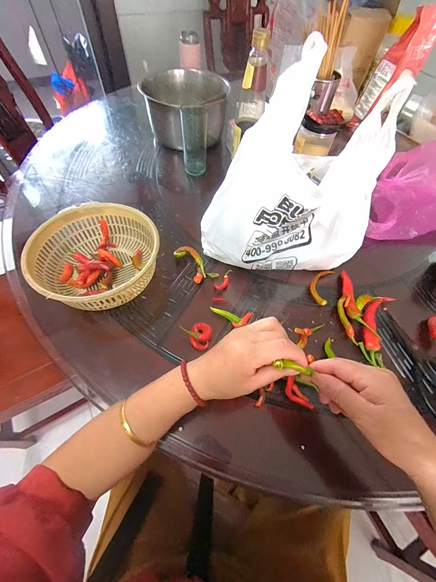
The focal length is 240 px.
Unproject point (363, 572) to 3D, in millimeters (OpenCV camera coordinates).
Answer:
(487, 941, 809)

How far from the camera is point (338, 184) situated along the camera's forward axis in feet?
1.248

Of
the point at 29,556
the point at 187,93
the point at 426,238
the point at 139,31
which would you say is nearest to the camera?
the point at 29,556

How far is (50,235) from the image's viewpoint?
40.5 centimetres

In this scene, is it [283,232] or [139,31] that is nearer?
[283,232]

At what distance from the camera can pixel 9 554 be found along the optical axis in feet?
0.639

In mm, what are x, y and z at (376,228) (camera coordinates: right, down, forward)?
(328, -129, 499)

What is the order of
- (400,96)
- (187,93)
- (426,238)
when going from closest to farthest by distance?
(400,96), (426,238), (187,93)

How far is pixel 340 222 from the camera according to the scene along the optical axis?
41.4 centimetres

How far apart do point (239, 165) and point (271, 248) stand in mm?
137

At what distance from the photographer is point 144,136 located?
701 millimetres

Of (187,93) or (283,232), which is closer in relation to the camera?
(283,232)

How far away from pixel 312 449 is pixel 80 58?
2.543 m

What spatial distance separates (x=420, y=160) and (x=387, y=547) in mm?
1146

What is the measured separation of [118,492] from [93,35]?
2041mm

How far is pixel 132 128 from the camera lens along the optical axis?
27.97 inches

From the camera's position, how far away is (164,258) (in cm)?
46.8

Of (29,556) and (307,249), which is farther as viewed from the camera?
(307,249)

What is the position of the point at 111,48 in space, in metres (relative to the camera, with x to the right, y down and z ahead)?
(-0.610, -1.388, 1.386)

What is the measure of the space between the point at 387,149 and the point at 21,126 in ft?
5.390

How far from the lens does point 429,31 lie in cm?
63.0

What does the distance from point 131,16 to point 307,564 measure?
2.238 metres

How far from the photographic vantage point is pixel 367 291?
456 mm
